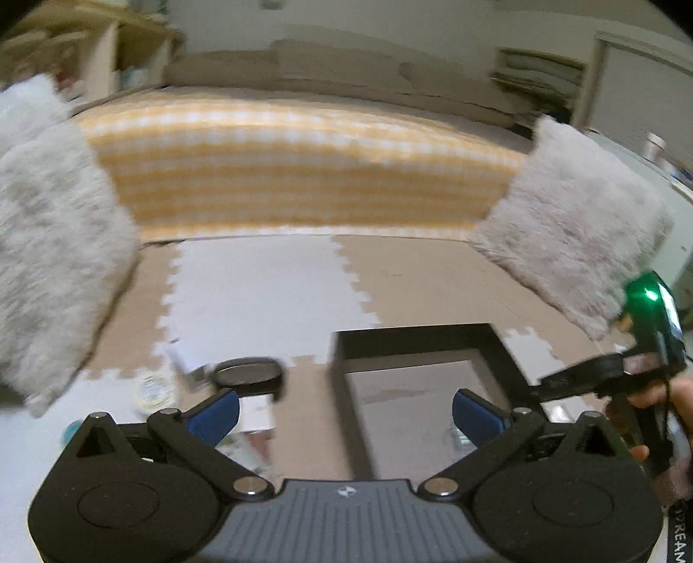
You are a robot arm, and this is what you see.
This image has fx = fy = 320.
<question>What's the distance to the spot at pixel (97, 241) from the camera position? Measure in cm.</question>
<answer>31.3</answer>
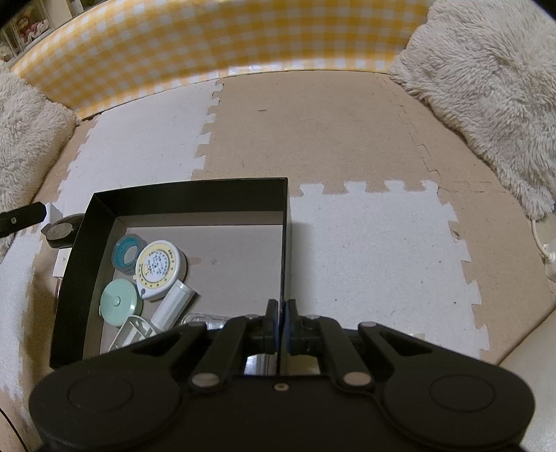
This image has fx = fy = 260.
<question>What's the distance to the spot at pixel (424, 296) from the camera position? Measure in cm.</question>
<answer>20.9</answer>
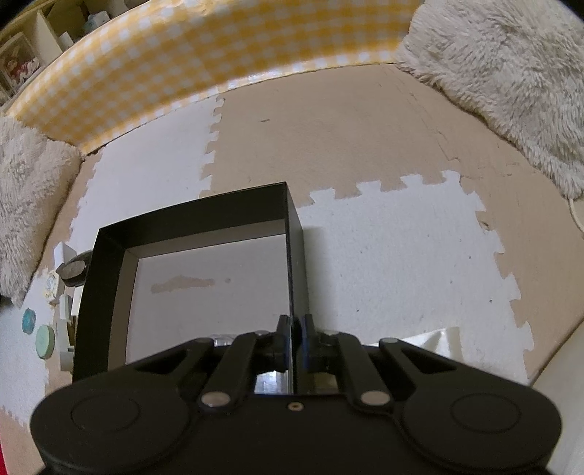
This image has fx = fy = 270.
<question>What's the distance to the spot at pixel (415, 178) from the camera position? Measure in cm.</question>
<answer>25.5</answer>
